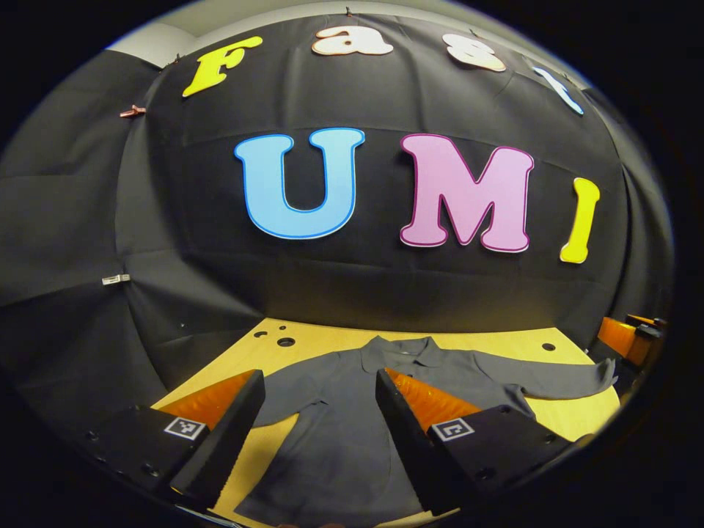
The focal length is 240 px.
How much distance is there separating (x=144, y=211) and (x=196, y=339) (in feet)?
1.823

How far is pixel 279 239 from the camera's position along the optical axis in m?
0.595

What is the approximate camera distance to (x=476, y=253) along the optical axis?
521 mm

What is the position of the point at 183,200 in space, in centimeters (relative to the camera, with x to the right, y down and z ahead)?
(-52.4, -23.7, 57.9)

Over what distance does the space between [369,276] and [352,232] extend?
0.456 ft

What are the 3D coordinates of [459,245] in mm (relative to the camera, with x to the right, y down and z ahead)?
(261, -52, 524)

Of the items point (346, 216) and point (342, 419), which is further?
point (346, 216)

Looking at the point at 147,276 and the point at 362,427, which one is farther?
the point at 147,276

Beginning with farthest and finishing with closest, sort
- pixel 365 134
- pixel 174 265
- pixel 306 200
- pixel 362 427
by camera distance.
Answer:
pixel 174 265 > pixel 306 200 > pixel 365 134 > pixel 362 427

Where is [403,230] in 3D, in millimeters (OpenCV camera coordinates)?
(121, -87, 531)

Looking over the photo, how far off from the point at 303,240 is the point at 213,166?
0.367 meters

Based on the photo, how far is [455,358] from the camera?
1.673 ft

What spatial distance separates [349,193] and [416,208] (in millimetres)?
156

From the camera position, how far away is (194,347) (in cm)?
66.5

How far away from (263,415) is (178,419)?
1.201 feet

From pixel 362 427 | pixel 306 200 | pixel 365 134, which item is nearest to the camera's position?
pixel 362 427

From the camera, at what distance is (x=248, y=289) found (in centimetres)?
68.8

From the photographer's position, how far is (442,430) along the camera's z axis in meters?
0.067

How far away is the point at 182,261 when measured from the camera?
2.139 ft

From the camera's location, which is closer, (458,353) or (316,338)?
(458,353)

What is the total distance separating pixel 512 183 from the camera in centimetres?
43.5

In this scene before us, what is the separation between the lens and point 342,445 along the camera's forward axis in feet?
0.855

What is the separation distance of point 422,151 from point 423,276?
0.343 m
